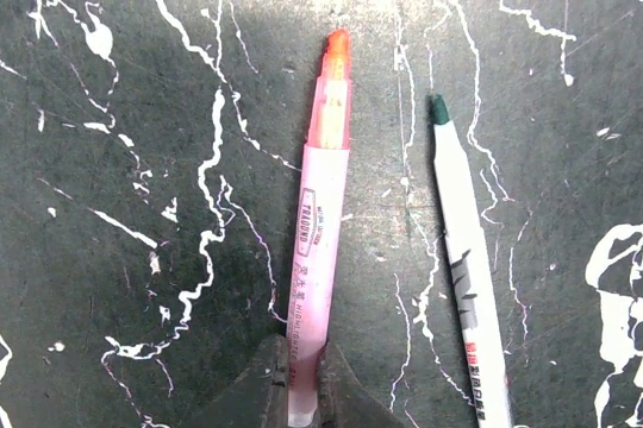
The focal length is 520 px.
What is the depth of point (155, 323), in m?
0.145
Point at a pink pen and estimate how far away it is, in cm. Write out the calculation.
Pixel: (318, 238)
Edges: (298, 426), (338, 30)
Apparent span = √((338 − 298)² + (426 − 30)²) = 398 px
True span ≈ 10.9 cm
Depth = focal length × true span ÷ apparent span = 520 × 10.9 ÷ 398 = 14.2 cm
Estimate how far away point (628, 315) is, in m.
0.159
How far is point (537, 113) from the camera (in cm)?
13.1
